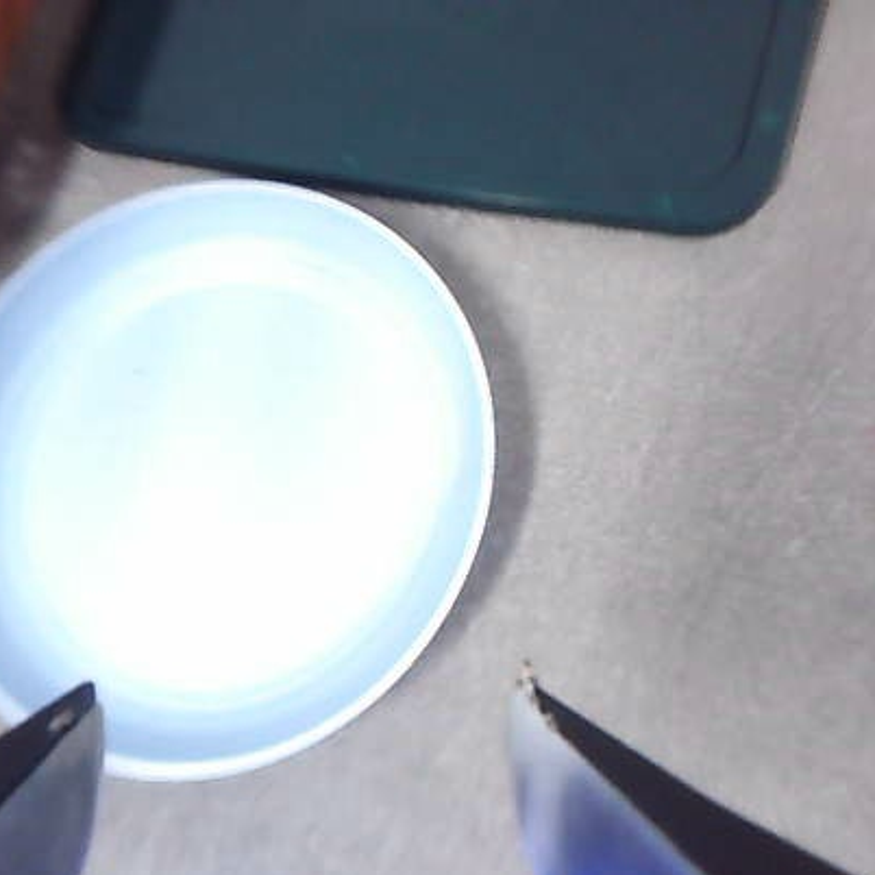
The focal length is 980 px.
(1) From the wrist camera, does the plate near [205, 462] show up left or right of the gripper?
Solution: Left.
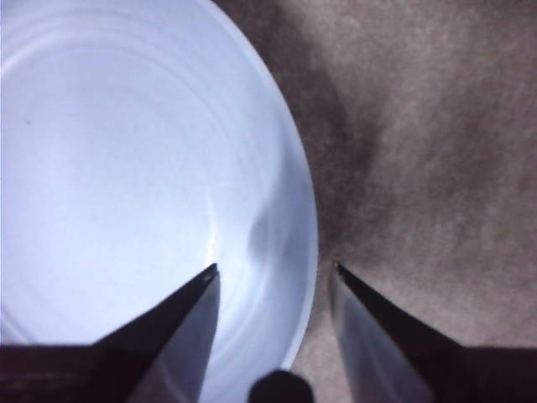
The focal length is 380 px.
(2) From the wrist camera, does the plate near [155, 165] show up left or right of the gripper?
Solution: Left.
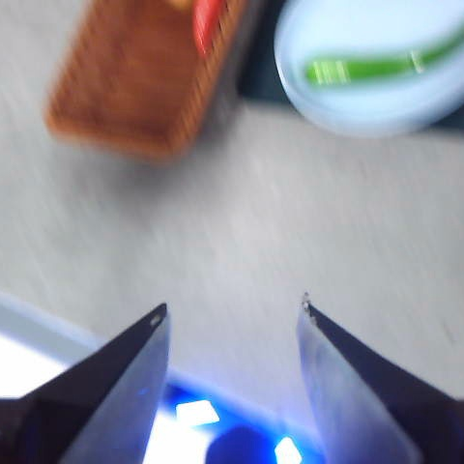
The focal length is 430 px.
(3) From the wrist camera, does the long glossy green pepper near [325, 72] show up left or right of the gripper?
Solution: Right.
